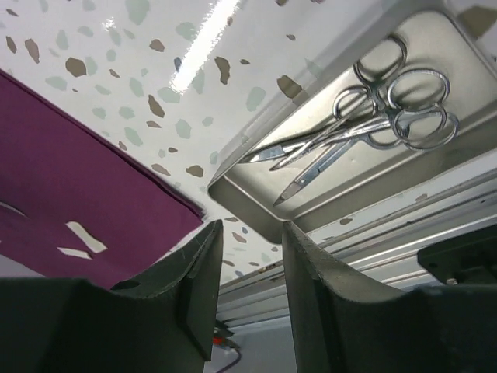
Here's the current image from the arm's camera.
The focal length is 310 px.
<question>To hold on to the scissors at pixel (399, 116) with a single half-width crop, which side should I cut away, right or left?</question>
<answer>Left.</answer>
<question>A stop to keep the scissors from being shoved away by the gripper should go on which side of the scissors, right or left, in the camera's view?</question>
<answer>Right.</answer>
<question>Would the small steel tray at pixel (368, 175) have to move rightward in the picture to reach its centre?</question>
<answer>No.</answer>
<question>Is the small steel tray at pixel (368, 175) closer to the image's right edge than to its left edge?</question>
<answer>Yes.</answer>
